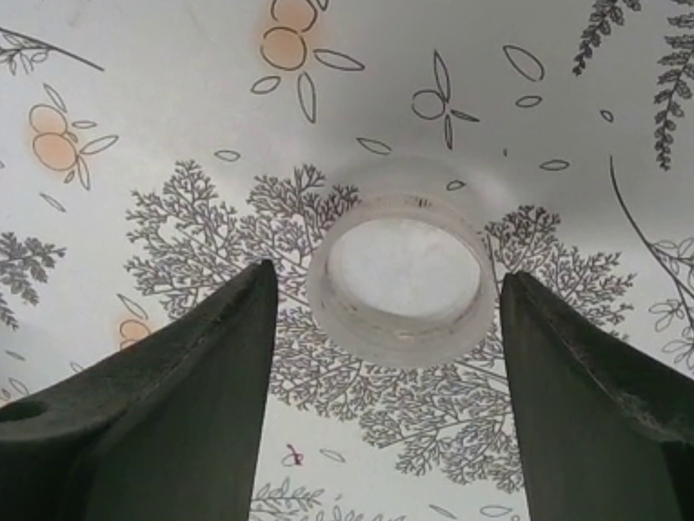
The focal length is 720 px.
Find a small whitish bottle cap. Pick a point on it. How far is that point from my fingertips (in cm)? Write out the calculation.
Where the fingertips would meet: at (387, 281), depth ≈ 14.9 cm
Small whitish bottle cap: at (400, 271), depth ≈ 16.7 cm
Forward = object depth − fingertip depth = 16.7 − 14.9 = 1.8 cm
Right of the fingertips ≈ 0.3 cm
Down from the fingertips ≈ 0.0 cm
Distance = √(forward² + right² + down²) = √(1.8² + 0.3² + 0.0²) = 1.8 cm
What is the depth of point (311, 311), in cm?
17.6
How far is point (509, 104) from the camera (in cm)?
14.5
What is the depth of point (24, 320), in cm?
18.9
